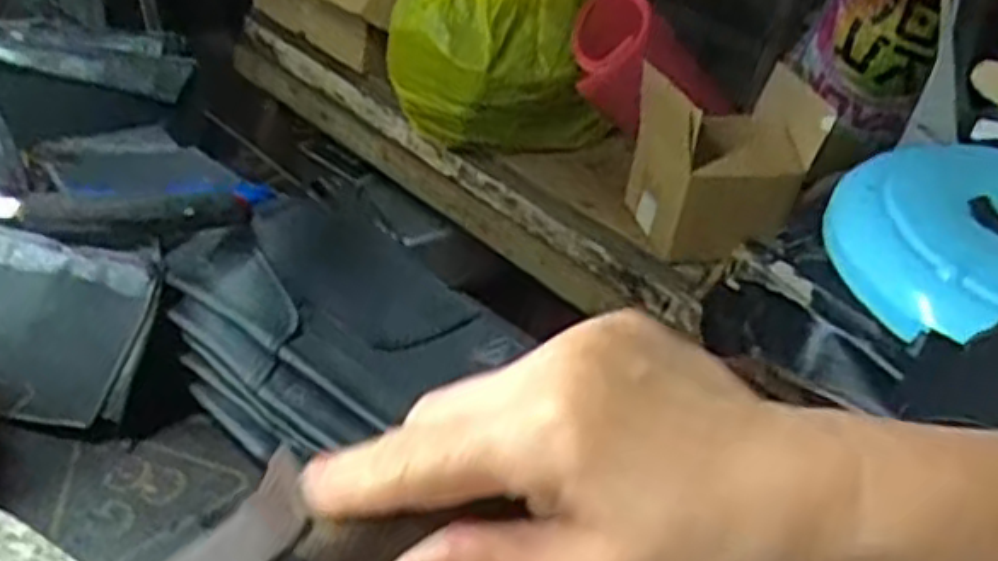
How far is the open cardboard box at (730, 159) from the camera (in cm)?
104.0
